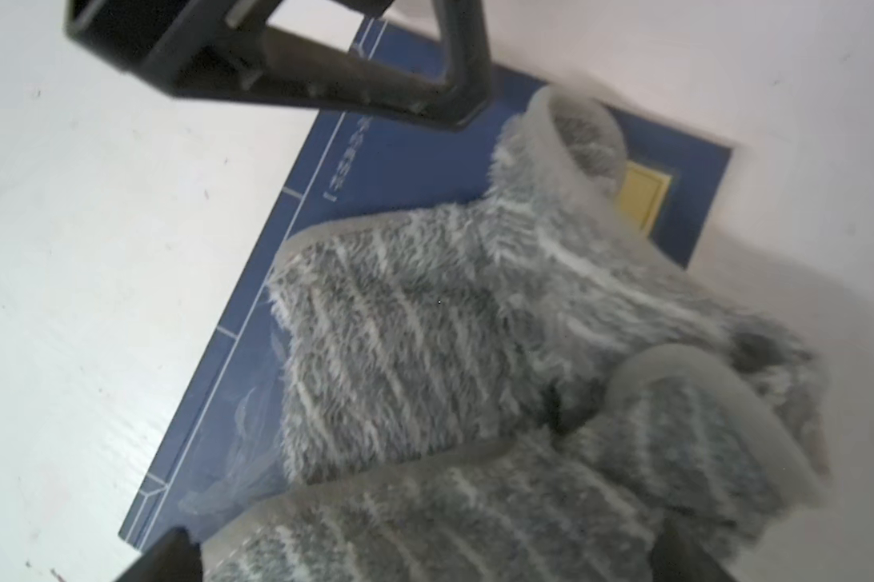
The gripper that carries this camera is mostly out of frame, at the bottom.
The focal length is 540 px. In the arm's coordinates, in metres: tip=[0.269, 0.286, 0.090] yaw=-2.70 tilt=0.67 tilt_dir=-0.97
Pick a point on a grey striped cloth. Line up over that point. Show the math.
Grey striped cloth: at (528, 393)
Where the gripper would land: (429, 506)
Error right in the image: about 0.027 m
Error up in the image: about 0.025 m
Image right, in the arm's axes = (cos(yaw), sin(yaw)) = (cos(-2.70), sin(-2.70)) = (-0.904, -0.427)
Image up, in the arm's axes = (-sin(yaw), cos(yaw)) = (0.427, -0.904)
Move = error right * image right + error up * image up = 0.027 * (-0.904, -0.427) + 0.025 * (0.427, -0.904) = (-0.014, -0.034) m
New position = tip + move = (0.269, 0.286) + (-0.014, -0.034) = (0.255, 0.252) m
Distance to move = sqrt((-0.014)^2 + (-0.034)^2) = 0.037 m
Lined up to begin with (within 0.02 m)? 0.037 >= 0.02, so no
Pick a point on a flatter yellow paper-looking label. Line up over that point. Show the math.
Flatter yellow paper-looking label: at (645, 187)
Where the gripper would land: (429, 506)
Error right in the image: about 0.069 m
Error up in the image: about 0.087 m
Image right, in the arm's axes = (cos(yaw), sin(yaw)) = (cos(-2.70), sin(-2.70)) = (-0.904, -0.427)
Image up, in the arm's axes = (-sin(yaw), cos(yaw)) = (0.427, -0.904)
Move = error right * image right + error up * image up = 0.069 * (-0.904, -0.427) + 0.087 * (0.427, -0.904) = (-0.025, -0.108) m
New position = tip + move = (0.269, 0.286) + (-0.025, -0.108) = (0.244, 0.178) m
Distance to move = sqrt((-0.025)^2 + (-0.108)^2) = 0.111 m
Lined up to begin with (within 0.02 m)? 0.111 >= 0.02, so no
